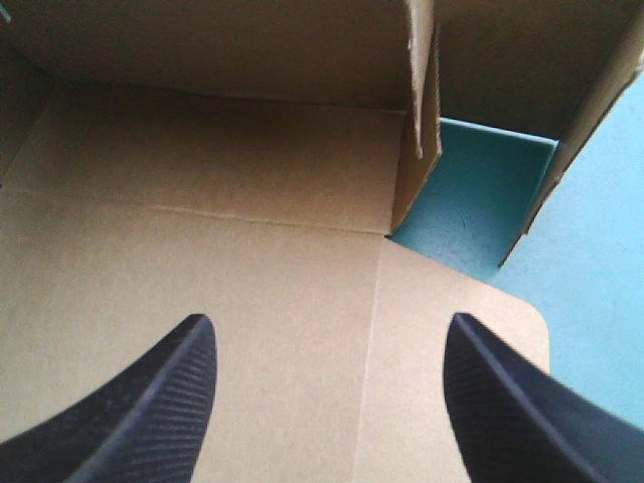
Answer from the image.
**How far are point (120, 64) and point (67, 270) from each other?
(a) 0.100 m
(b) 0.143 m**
b

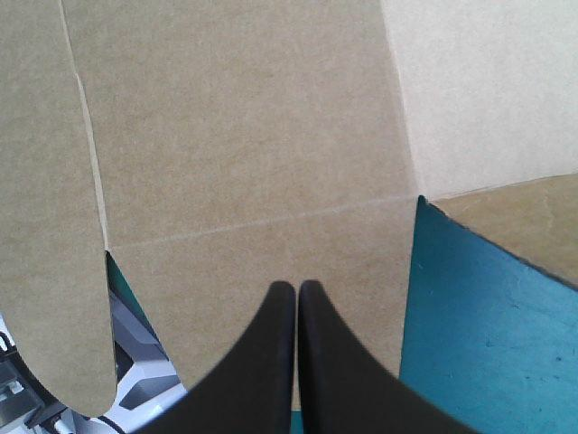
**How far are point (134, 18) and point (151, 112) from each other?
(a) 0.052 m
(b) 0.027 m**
a

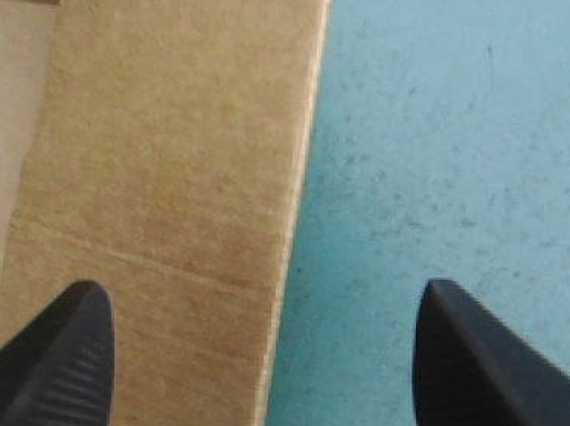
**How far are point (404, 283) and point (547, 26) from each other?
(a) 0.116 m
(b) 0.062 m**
a

